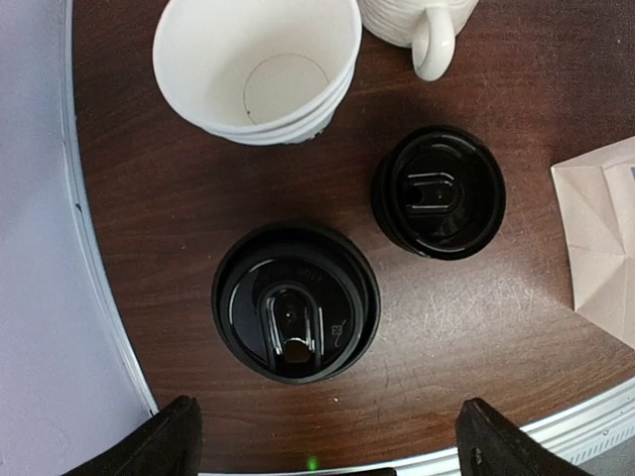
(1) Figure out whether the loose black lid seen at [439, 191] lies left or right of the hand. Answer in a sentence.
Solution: With respect to the fingers, the loose black lid seen at [439, 191] is located on the right.
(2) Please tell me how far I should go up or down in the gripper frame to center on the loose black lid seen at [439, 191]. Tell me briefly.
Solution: Go 32mm up.
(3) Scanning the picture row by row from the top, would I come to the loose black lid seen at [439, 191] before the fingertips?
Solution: Yes.
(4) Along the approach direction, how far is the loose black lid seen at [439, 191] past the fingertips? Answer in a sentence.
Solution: The remaining forward travel before the fingers are even with the loose black lid seen at [439, 191] is 152mm.
